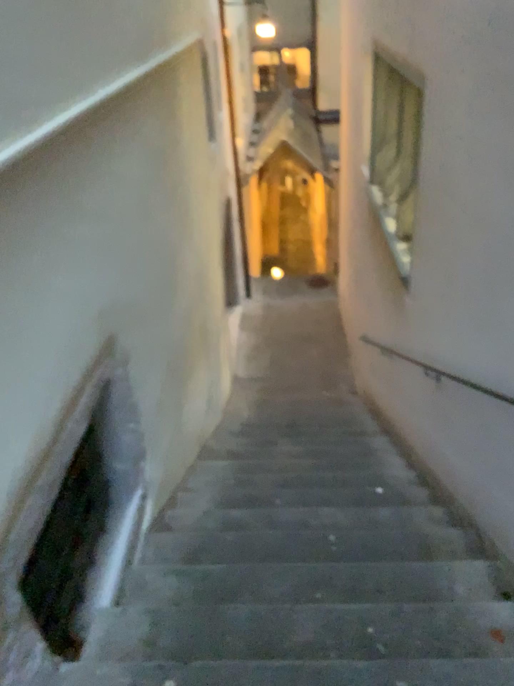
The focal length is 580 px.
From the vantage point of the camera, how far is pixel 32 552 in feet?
6.20

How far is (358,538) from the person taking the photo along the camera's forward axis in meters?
2.86

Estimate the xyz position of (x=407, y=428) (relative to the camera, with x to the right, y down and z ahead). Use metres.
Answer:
(1.17, 0.72, 4.47)

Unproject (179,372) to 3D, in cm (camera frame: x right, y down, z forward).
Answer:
(-50, 24, 380)

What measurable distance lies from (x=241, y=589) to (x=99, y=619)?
0.58 metres

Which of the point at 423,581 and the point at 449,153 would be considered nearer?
the point at 423,581

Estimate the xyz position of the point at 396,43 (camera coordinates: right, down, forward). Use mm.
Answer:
(1042, -2171, 4289)

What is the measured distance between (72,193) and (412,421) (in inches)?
121

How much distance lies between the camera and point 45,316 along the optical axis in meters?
1.79

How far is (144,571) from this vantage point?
262 cm

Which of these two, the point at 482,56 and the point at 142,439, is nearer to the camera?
the point at 482,56

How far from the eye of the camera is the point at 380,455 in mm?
4379

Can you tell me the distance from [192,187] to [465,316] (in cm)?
249

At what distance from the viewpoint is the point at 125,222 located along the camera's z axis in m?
2.67

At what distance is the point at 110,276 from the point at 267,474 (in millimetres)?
2172

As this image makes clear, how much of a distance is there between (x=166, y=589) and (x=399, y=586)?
973mm

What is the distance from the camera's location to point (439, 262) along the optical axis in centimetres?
326

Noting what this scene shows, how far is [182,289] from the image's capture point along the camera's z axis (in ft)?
12.8

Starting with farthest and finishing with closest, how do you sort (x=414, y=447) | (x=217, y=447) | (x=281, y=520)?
(x=217, y=447) > (x=414, y=447) > (x=281, y=520)

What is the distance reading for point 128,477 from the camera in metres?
2.78

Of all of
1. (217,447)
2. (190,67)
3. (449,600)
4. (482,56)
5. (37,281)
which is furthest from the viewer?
(217,447)

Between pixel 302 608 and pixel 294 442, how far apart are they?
2727 mm

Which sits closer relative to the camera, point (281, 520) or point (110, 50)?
point (110, 50)
